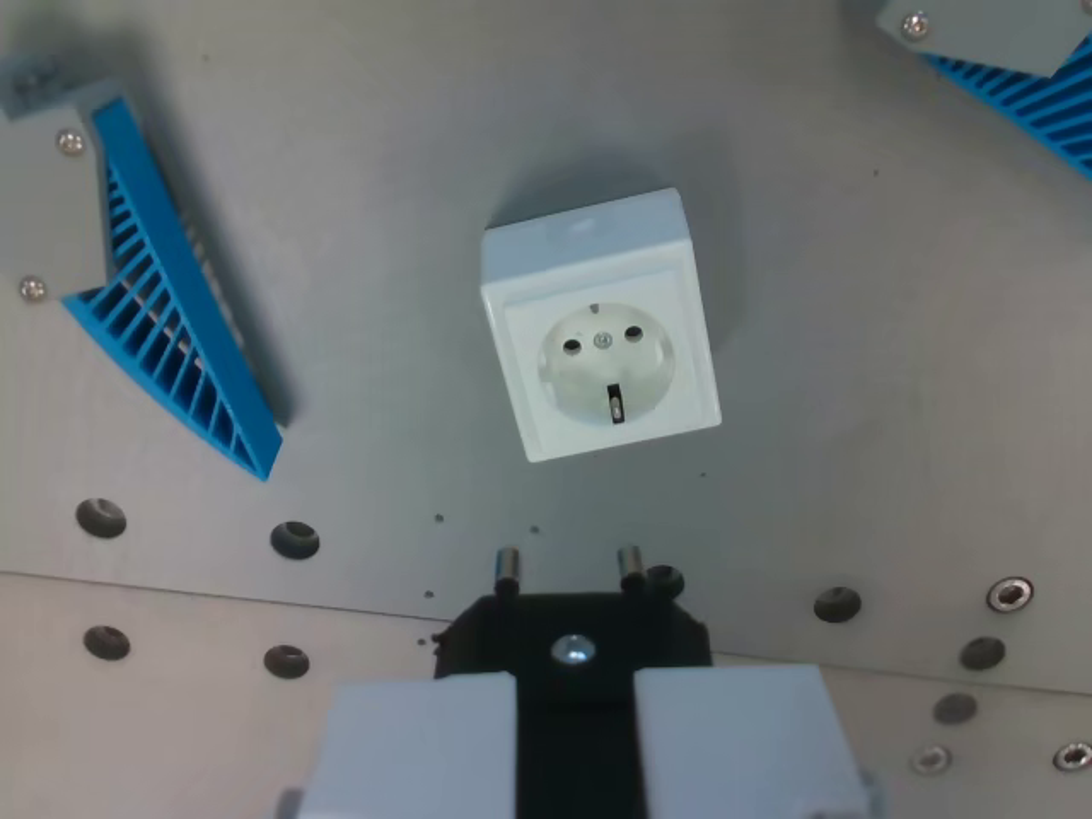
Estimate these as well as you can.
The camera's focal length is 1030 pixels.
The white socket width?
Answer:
Just about 6.0 cm.
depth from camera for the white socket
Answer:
That's 28.7 cm.
